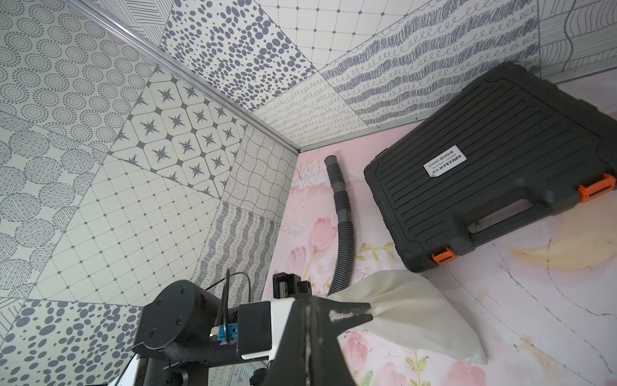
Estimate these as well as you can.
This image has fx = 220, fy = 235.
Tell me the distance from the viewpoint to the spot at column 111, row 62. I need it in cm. 62.0 cm
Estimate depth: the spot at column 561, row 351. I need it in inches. 12.4 in
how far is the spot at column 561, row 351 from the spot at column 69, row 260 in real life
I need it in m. 0.998 m
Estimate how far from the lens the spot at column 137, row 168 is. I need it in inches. 25.4 in
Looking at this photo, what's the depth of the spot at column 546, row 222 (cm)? 37.1 cm
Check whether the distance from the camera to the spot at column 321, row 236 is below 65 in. yes
